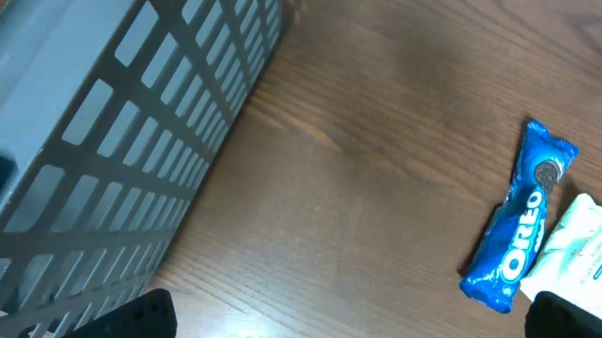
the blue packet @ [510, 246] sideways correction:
0.149 m right
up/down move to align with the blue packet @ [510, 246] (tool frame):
0.133 m down
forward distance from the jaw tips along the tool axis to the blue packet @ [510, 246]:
0.209 m
